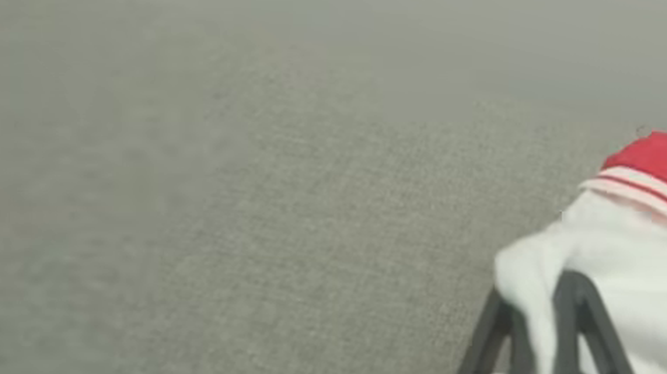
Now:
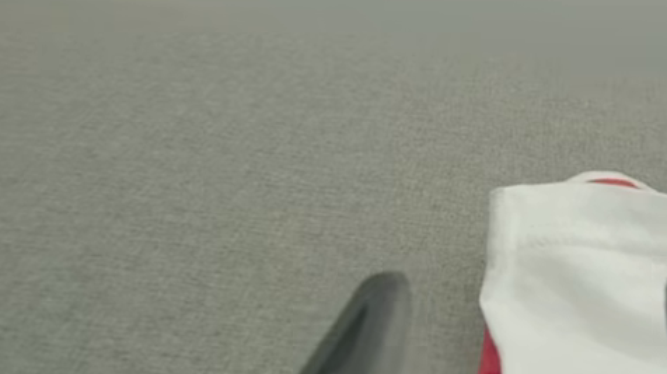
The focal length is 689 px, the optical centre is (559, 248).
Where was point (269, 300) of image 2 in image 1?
out of view
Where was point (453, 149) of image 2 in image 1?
[438, 223]
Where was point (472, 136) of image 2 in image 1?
[462, 208]
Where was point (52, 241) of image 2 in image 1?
out of view
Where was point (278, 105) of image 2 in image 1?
[246, 147]
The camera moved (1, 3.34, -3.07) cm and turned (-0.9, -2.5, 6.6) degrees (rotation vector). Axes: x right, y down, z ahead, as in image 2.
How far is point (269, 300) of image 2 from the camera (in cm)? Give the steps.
Same point in image 1: out of view, so can't triangulate
Estimated depth ≈ 21.2 cm
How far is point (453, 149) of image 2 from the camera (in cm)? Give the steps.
Same point in image 1: (438, 223)
Lens distortion: small
With the camera's turn undone = (438, 223) rotated by (0.9, 2.5, -6.6) degrees = (466, 225)
Parallax in y = 225 − 149 = 76 px
Pixels from centre = 225 − 248 = -23 px
Depth = (focal length × move down − pixels from centre × move ahead) ÷ parallax = (689 × 3.34 − (-23) × (-3.07)) ÷ 76 = (2301.26 − 70.61) ÷ 76 = 2230.65 ÷ 76 = 29.4 cm
